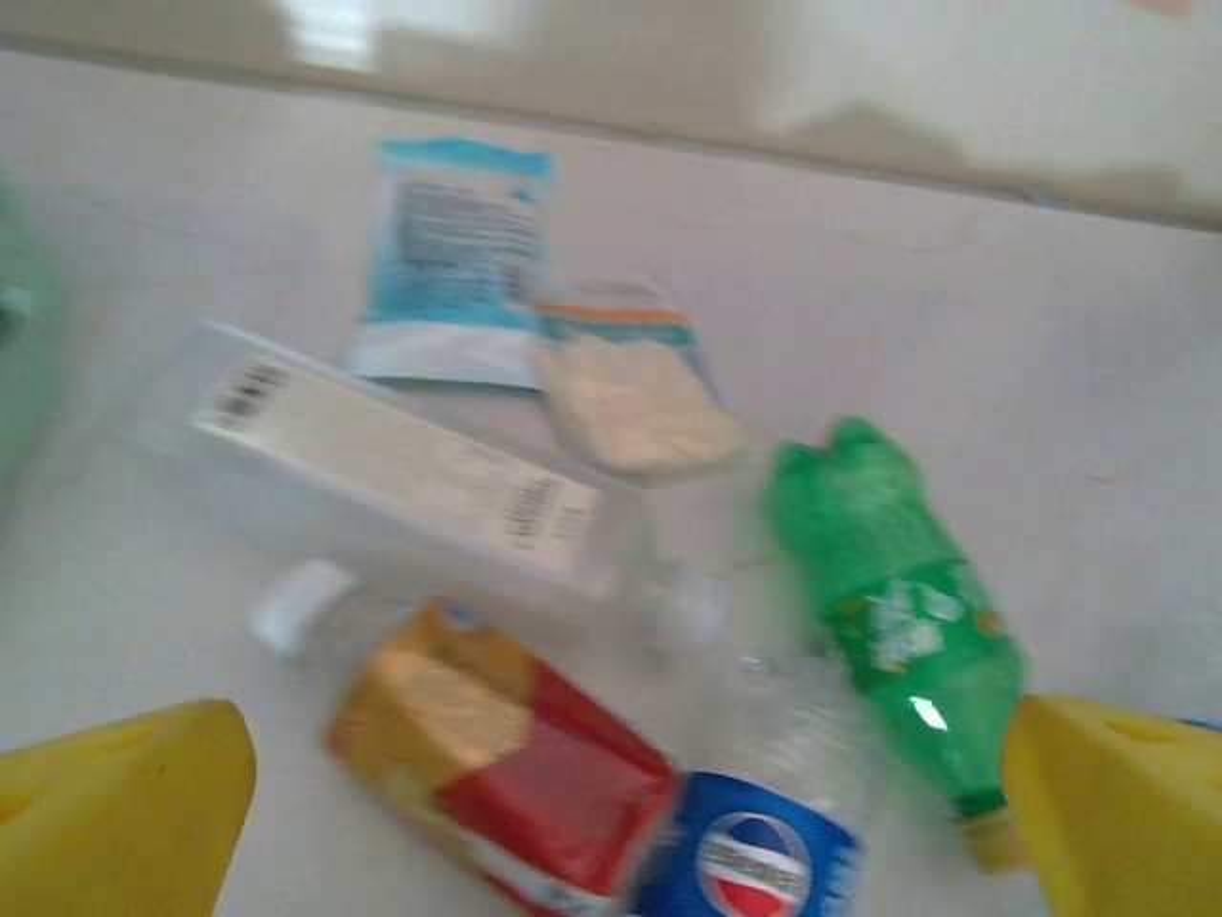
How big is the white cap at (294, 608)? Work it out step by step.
Actual span: about 3.0 cm
Edge pixels: (265, 645), (331, 564)
Span in the image = sqrt((331 - 265)^2 + (645 - 564)^2) = 104 px
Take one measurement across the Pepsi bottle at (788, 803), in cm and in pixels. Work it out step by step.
Actual span: about 5.0 cm
Edge pixels: (687, 777), (861, 822)
Span in the image = sqrt((861 - 687)^2 + (822 - 777)^2) = 180 px
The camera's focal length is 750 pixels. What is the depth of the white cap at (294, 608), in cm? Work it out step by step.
Distance from the camera = focal length * actual span / span in the image = 750 * 3.0 / 104 = 21.6 cm
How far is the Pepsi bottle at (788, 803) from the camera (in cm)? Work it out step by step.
Distance from the camera = focal length * actual span / span in the image = 750 * 5.0 / 180 = 20.8 cm
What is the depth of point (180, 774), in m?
0.081
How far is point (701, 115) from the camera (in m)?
0.493
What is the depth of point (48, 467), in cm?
27.3
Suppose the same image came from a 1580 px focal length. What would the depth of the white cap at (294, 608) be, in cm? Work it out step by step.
Distance from the camera = focal length * actual span / span in the image = 1580 * 3.0 / 104 = 45.6 cm
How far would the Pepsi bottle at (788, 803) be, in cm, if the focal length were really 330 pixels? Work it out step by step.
Distance from the camera = focal length * actual span / span in the image = 330 * 5.0 / 180 = 9.2 cm
